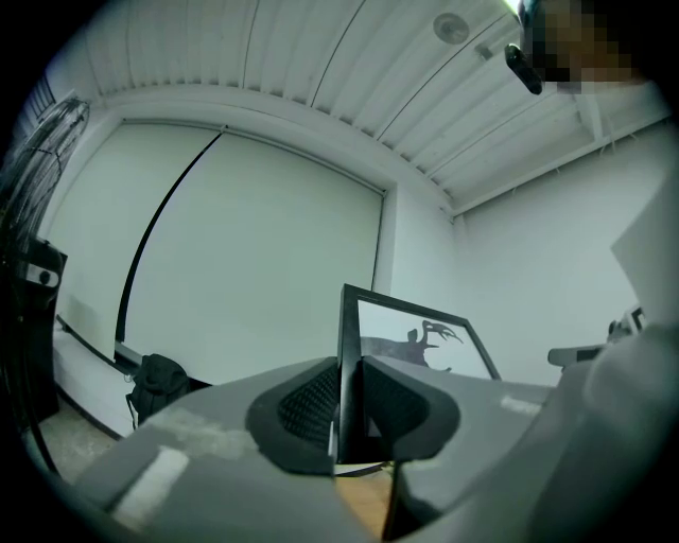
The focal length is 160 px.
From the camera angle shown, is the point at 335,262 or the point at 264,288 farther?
the point at 335,262

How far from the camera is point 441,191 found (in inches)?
64.86

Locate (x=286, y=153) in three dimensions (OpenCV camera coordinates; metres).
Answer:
(-0.511, -1.113, 1.231)

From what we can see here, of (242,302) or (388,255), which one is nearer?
(242,302)

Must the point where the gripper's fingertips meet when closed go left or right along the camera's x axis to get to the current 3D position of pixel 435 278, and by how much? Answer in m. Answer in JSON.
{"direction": "right", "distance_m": 0.858}

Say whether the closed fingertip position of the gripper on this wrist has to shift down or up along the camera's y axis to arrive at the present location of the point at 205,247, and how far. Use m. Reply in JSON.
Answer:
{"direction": "up", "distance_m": 0.219}

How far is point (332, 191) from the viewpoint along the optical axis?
4.383 ft

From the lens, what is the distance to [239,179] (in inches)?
39.65

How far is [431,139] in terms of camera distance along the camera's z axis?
45.93 inches

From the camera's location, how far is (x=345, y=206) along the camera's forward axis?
1356 millimetres

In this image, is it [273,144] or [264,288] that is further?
[273,144]

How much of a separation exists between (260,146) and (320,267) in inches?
49.43

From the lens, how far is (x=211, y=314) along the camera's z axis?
0.789 metres

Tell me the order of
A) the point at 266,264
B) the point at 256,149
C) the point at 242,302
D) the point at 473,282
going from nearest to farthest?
the point at 242,302, the point at 266,264, the point at 256,149, the point at 473,282

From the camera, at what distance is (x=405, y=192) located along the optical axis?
4.825ft

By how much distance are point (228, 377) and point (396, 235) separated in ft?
5.100

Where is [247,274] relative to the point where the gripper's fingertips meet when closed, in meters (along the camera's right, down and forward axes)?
(-0.607, -0.048, 0.817)

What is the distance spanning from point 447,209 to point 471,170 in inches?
21.64

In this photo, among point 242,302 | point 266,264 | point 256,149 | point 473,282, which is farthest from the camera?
point 473,282

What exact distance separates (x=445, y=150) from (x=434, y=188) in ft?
1.489

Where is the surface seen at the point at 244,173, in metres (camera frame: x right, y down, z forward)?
(-0.777, -0.796, 1.033)

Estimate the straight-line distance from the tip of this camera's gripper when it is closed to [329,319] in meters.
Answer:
1.016

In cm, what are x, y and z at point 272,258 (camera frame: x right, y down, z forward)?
(-46.7, -10.0, 101.0)

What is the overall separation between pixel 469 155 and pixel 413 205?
0.838m

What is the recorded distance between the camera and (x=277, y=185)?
112.9cm

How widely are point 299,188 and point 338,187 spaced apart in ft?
1.233

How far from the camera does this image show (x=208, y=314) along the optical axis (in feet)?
2.561
